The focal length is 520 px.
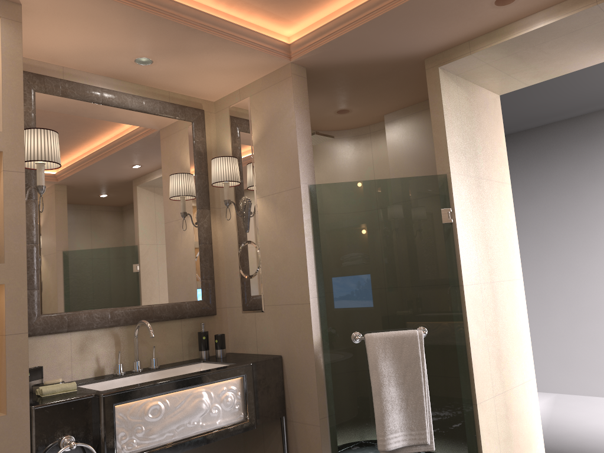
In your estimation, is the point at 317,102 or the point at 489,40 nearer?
the point at 489,40

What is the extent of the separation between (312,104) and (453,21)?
126 centimetres

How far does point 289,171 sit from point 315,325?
87cm

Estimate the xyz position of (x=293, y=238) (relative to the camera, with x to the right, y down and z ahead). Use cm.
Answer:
(-5, 7, 292)

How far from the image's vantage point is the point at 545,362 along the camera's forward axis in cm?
519

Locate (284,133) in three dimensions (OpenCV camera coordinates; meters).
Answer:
(-0.10, -0.54, 2.99)

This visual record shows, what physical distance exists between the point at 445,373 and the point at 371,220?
1984 mm

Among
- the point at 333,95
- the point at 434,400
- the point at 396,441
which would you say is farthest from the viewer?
the point at 434,400

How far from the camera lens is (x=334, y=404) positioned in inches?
224

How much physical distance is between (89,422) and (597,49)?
3.21 meters

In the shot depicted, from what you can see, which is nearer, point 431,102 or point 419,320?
point 431,102

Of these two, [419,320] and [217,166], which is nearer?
[217,166]

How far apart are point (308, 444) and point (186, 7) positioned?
229cm

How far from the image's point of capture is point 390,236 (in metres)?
6.43

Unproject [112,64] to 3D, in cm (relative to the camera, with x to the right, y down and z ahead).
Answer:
(-102, -87, 282)

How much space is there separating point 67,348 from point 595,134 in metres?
4.80

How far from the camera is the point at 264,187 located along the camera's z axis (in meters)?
3.10

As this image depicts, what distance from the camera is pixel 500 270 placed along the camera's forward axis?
3.21 metres

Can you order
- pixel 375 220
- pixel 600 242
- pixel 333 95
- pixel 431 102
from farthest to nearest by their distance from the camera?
pixel 375 220, pixel 600 242, pixel 333 95, pixel 431 102

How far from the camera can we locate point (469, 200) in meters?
3.05

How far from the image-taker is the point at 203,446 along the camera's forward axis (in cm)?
299

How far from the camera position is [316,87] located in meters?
3.38

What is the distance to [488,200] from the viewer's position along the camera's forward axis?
3226 millimetres
